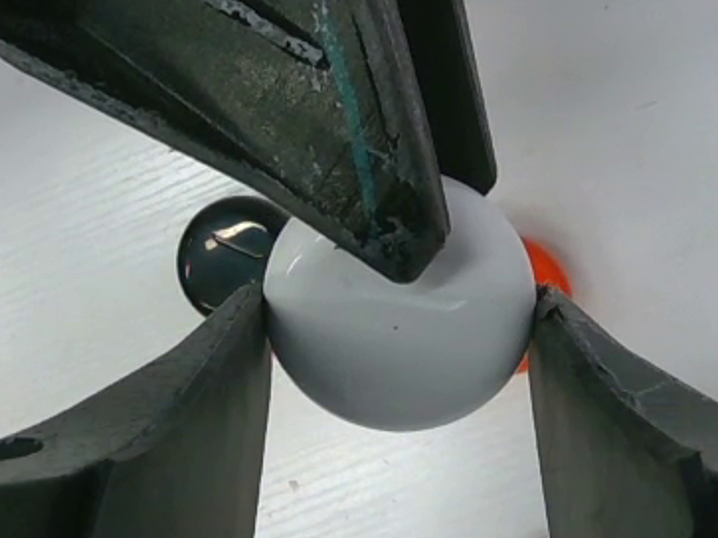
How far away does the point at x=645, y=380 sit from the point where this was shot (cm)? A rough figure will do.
approx. 10 cm
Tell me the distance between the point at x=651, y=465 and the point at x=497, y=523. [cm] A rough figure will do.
approx. 22 cm
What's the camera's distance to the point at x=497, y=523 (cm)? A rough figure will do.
approx. 28 cm
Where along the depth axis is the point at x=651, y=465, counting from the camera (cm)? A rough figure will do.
approx. 8 cm
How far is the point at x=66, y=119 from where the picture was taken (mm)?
approx. 315 mm
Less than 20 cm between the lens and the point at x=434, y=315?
yes
